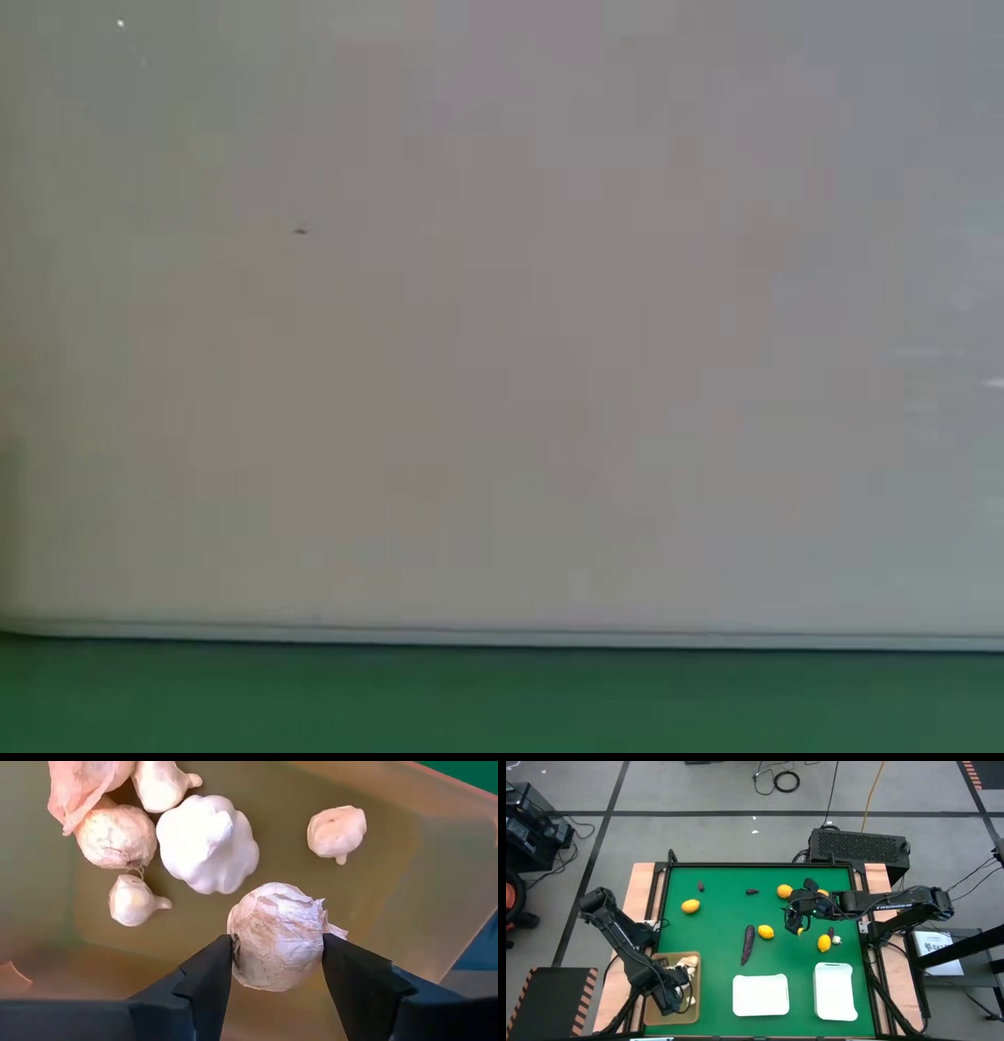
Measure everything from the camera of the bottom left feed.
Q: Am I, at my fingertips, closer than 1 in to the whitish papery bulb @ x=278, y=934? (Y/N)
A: Y
